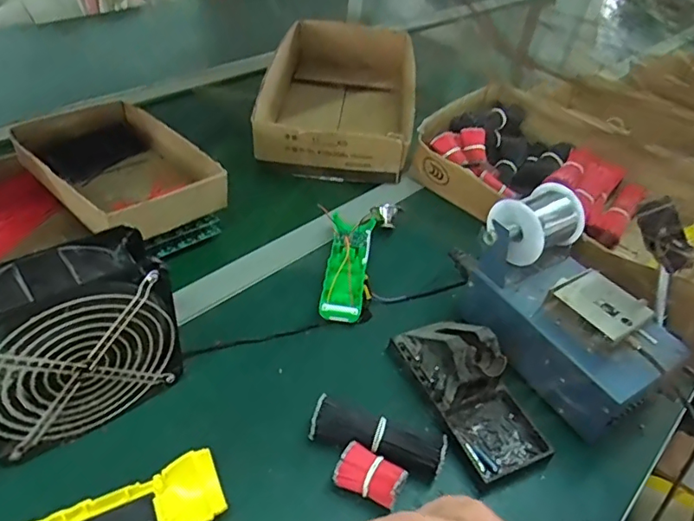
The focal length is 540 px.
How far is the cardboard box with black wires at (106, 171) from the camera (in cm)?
61.2
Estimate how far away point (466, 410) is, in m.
0.447
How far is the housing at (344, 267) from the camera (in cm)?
60.4
